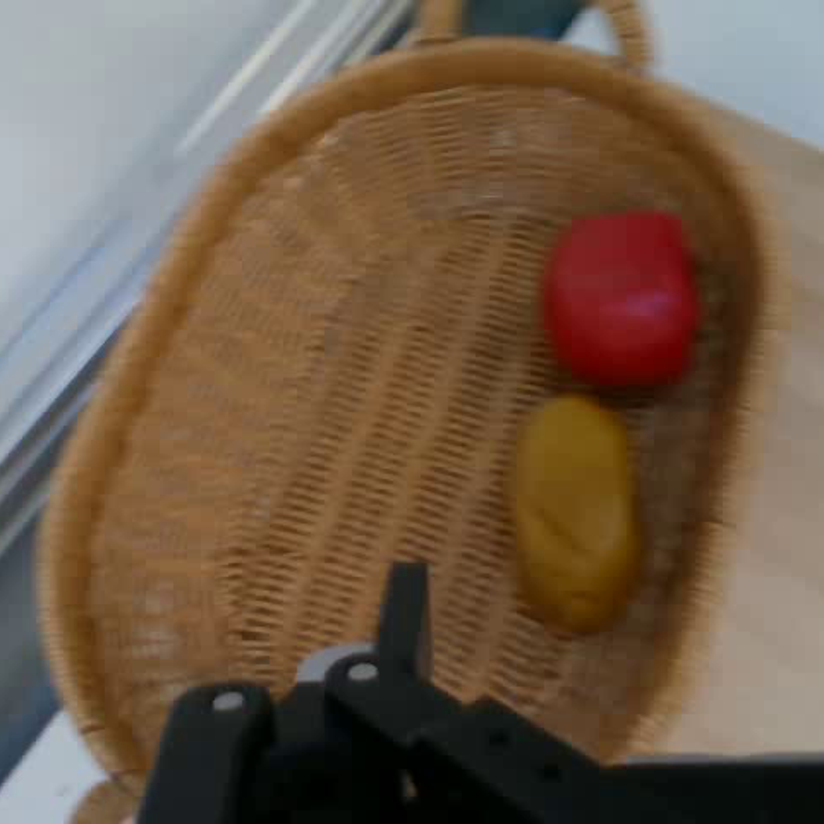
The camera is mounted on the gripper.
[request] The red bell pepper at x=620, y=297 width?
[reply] 6.3 cm.
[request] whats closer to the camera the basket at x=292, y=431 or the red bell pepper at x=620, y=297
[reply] The red bell pepper.
